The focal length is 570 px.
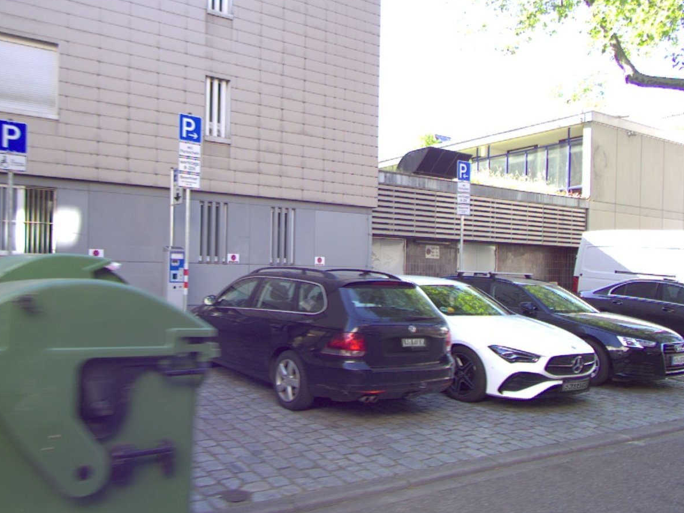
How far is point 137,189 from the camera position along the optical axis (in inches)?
461

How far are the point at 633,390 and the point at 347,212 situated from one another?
8.45m

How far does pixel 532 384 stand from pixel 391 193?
10.0 m

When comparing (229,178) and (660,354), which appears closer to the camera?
(660,354)

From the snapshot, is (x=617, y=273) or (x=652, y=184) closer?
(x=617, y=273)

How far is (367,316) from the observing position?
5832mm

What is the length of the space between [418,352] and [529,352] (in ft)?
5.17

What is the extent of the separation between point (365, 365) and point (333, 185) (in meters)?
9.57

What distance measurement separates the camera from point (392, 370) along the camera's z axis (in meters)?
5.71

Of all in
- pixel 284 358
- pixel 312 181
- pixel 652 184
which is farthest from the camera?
pixel 652 184

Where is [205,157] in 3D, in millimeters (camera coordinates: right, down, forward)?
(-3092, -2154, 12554)

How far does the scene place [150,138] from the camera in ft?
38.6

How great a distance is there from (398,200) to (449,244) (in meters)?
3.34

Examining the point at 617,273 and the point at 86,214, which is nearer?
the point at 86,214

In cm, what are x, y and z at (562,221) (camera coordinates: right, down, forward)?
(762, -118, 2115)

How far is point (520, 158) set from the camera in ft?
78.2

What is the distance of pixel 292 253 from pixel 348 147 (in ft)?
10.3

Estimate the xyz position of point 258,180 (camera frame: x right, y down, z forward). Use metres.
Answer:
(-2.02, -1.74, 13.40)

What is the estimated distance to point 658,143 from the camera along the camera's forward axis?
82.0ft

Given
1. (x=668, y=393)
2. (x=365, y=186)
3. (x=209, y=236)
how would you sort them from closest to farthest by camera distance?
(x=668, y=393) → (x=209, y=236) → (x=365, y=186)

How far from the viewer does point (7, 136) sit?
7.32 meters

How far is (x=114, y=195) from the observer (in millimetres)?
11387

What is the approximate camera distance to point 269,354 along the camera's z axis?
252 inches
